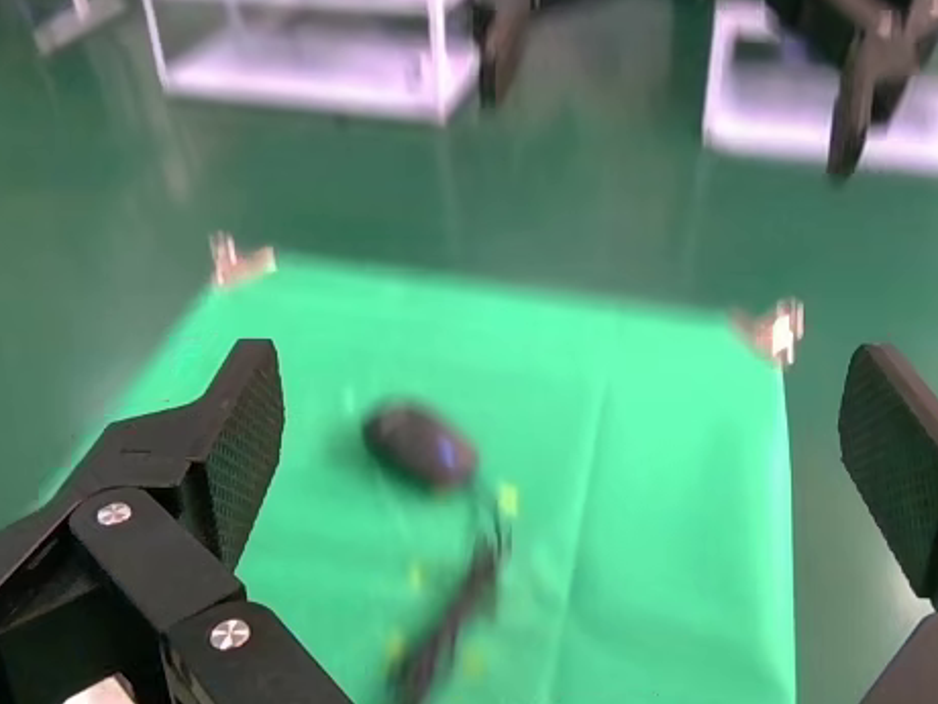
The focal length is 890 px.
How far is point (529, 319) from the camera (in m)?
0.832
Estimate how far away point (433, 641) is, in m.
0.586
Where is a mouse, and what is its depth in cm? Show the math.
Position in the image: (419, 445)
Endpoints: (374, 415), (472, 480)
Apparent span = sqrt((472 - 374)^2 + (480 - 415)^2) = 118 px
Actual span ≈ 9.4 cm
Distance from the camera = focal length * actual span / apparent span = 890 * 9.4 / 118 = 70.9 cm
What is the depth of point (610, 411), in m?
0.745
